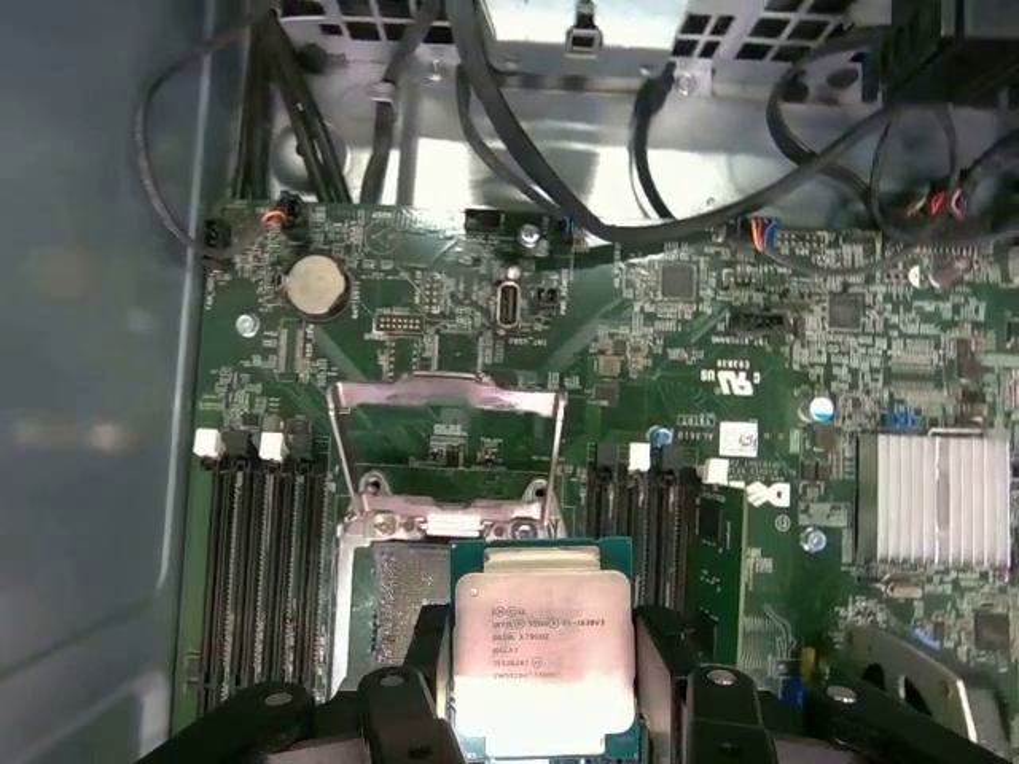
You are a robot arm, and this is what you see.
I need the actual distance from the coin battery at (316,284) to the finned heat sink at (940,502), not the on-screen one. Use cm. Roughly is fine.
~22 cm.

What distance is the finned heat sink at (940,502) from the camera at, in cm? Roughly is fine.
~20 cm.

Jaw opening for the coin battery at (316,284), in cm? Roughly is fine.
~2 cm.

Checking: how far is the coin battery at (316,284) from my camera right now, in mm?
~210 mm.

